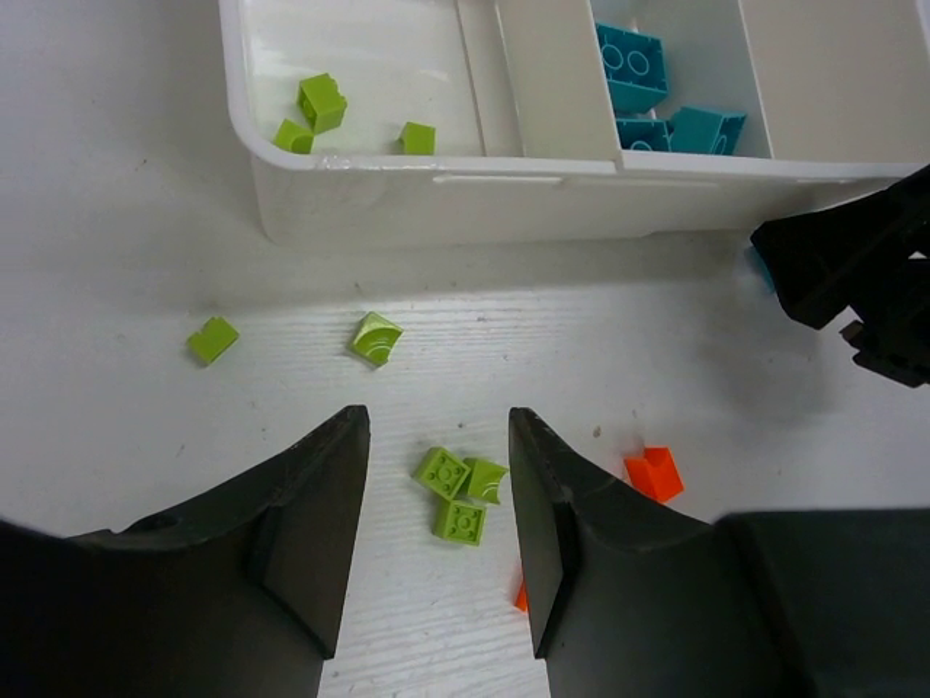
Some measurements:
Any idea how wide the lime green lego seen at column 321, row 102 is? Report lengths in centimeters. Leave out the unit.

2

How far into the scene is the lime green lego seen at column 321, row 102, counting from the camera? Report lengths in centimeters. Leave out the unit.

23

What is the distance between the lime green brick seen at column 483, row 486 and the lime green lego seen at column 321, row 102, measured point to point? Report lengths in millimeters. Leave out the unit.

168

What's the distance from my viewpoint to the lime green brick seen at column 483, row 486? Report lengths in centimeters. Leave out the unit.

23

